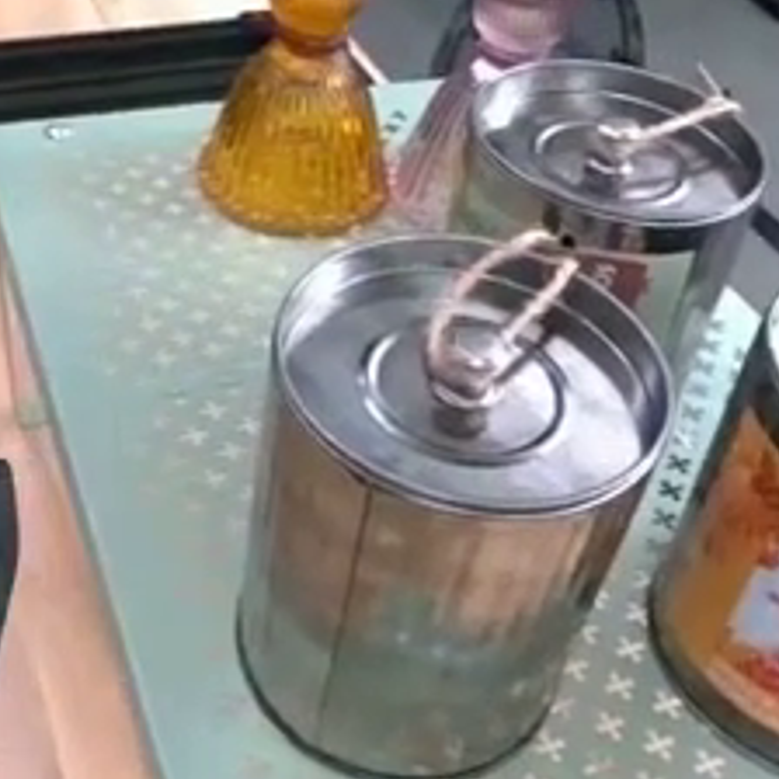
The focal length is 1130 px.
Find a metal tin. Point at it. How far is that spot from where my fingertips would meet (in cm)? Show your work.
Where the fingertips would meet: at (444, 499), depth ≈ 10.9 cm
Metal tin: at (439, 509), depth ≈ 18.8 cm
Ahead = object depth − fingertip depth = 18.8 − 10.9 = 7.9 cm
Right of the fingertips ≈ 0.7 cm
Down from the fingertips ≈ 1.5 cm
Straight-line distance = √(ahead² + right² + down²) = √(7.9² + 0.7² + 1.5²) = 8.1 cm
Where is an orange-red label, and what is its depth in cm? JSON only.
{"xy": [749, 613], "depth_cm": 23.8}
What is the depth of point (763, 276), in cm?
211.8
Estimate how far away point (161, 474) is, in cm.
29.6
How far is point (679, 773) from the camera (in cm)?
24.6
